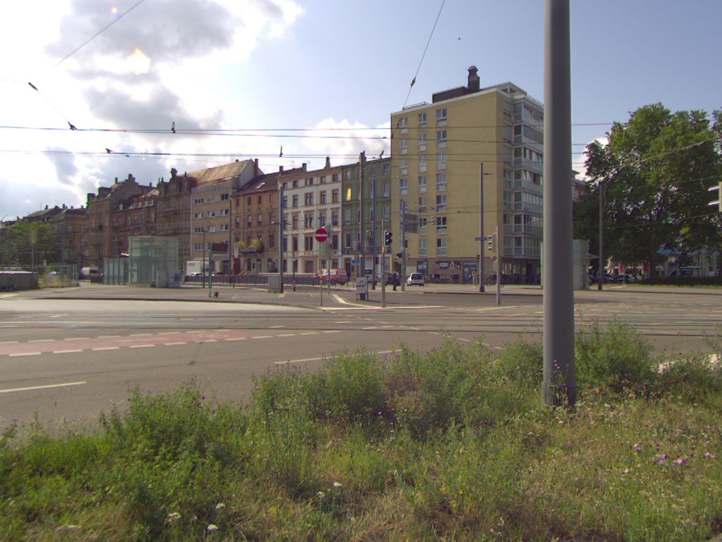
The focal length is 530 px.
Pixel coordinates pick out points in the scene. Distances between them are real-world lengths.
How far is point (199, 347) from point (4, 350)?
3.39m

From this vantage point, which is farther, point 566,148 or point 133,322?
point 133,322

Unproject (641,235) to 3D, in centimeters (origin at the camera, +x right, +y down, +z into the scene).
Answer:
(3603, -437, 7129)

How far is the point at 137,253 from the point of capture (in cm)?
4478

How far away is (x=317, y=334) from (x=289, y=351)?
255cm

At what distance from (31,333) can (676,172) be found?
6168 centimetres

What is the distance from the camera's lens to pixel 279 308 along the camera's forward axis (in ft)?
63.9

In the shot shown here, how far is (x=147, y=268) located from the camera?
43.7 metres

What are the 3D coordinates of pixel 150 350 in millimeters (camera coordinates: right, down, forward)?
(-3810, 1379, 9421)

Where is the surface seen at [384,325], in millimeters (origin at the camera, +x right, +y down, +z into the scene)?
(610, 1384, 14306)

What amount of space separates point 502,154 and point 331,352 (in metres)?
62.2

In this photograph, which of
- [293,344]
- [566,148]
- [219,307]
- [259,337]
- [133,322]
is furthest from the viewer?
[219,307]

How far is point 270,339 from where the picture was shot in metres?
11.1

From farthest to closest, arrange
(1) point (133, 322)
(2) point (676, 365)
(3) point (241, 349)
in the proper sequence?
1. (1) point (133, 322)
2. (3) point (241, 349)
3. (2) point (676, 365)

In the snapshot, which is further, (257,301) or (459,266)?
(459,266)

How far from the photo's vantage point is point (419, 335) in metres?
12.4

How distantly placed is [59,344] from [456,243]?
61.2 m

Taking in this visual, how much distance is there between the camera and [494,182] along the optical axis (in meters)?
65.5

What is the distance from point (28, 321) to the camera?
1435cm

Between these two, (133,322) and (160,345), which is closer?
(160,345)

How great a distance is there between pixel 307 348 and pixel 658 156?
2468 inches

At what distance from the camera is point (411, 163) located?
7250 centimetres

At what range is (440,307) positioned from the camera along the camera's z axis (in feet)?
68.5
